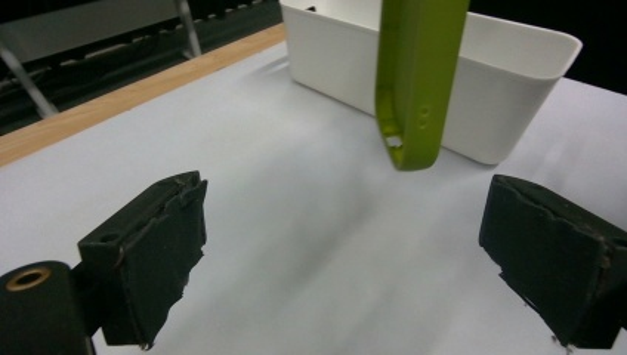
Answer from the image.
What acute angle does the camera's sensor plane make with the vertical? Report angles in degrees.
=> 46
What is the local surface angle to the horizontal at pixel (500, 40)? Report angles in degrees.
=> 83
